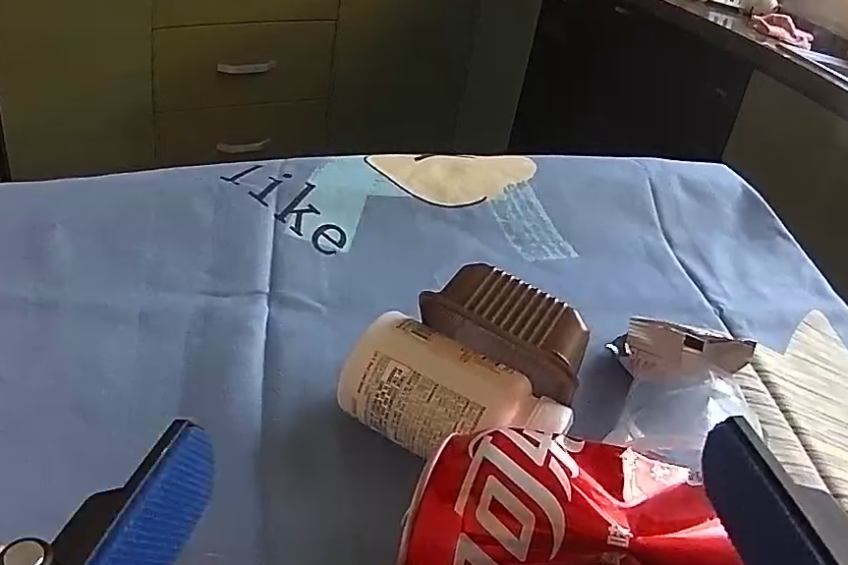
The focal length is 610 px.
If I tell you to grab whichever is farther left in the image, which do you take, the silver wrapper or the white bottle at (x=426, y=392)?
a: the silver wrapper b: the white bottle
b
If you stood in front of the camera, facing it, which way, right or left, would you turn your head to look straight at the blue cloth at (x=63, y=323)?
a: left b: right
b
If the blue cloth at (x=63, y=323) is the target, which direction of camera turn would correct the aim, left or right?
a: left b: right
a
In a horizontally flipped copy of this photo, which side would the white bottle at (x=426, y=392) be on compared with the silver wrapper, right or left?
a: left b: right
b
